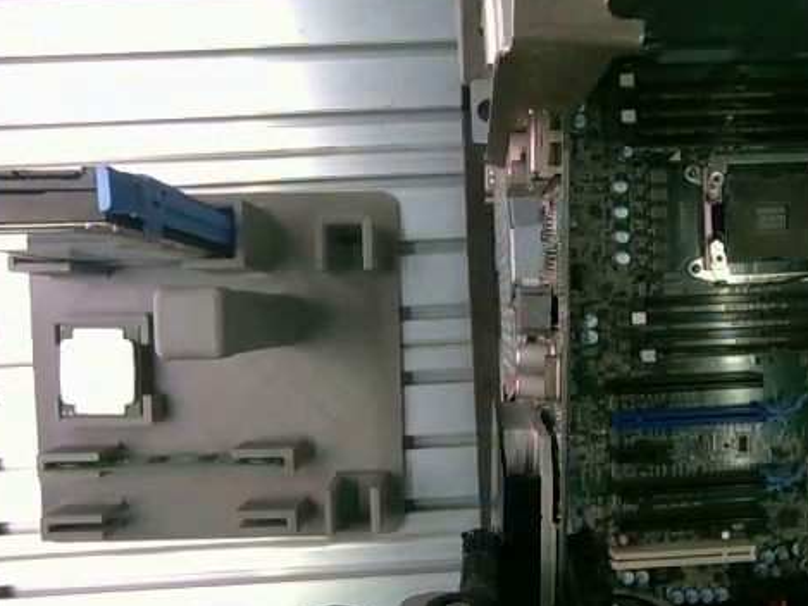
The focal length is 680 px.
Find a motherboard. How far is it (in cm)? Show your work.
Location: (779, 231)
Edges: (777, 595), (782, 68)
Apparent span = √((782 - 777)² + (595 - 68)²) = 527 px
Real span ≈ 31.1 cm
Distance from the camera = focal length × real span / apparent span = 680 × 31.1 / 527 = 40.1 cm
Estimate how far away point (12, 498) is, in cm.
41.5
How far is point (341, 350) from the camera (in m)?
0.411
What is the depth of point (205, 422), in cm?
40.9
